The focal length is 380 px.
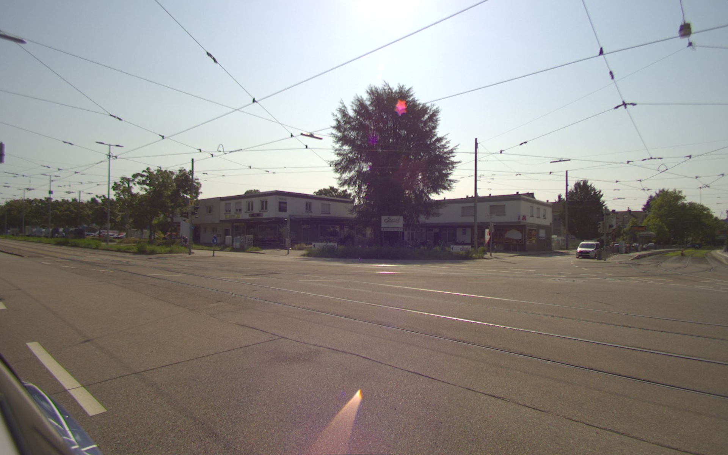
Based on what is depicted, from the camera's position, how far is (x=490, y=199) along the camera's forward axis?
5057 cm

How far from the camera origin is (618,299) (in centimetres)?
933

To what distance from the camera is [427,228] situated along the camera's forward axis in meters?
59.7

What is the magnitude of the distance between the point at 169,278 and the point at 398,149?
29.2 meters

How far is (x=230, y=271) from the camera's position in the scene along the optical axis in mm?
15424

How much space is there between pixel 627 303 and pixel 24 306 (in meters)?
12.5

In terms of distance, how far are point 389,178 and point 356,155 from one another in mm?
5662

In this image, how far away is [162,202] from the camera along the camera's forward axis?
166 ft

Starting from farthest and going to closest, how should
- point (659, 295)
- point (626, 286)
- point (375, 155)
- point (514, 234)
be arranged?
point (514, 234)
point (375, 155)
point (626, 286)
point (659, 295)

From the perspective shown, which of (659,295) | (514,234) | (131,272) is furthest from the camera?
(514,234)

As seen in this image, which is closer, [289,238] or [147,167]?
[289,238]

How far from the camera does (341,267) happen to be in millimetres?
18243

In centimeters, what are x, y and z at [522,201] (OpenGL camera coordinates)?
(2107, 312, -4852)

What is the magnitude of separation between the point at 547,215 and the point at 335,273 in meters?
50.8

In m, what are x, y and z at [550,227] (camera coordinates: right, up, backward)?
(29.35, -0.17, -57.76)

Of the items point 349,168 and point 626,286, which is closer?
point 626,286

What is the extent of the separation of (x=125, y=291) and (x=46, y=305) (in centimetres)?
194

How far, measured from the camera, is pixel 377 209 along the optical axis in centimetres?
4368

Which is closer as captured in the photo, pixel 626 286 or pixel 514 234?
pixel 626 286

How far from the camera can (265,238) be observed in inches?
2018

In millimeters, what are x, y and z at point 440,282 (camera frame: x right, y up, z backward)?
(2670, -1771, -12279)

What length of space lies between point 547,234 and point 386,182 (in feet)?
93.7

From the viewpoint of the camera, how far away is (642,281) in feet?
45.1
